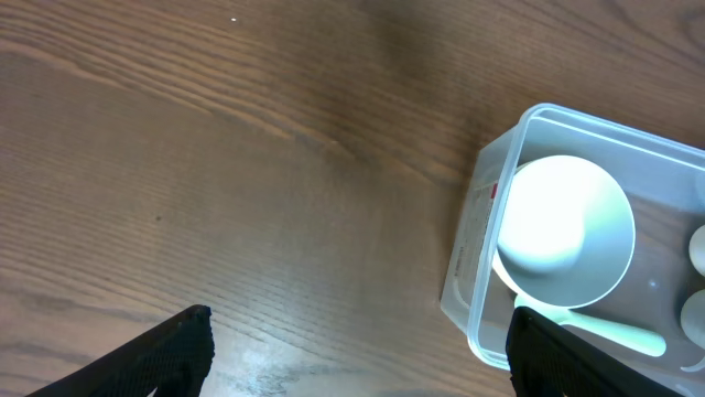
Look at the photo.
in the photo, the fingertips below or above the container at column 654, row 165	Below.
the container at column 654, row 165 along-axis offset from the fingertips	199 millimetres.
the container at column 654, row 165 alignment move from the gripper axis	Right by 242 millimetres / down by 30 millimetres.
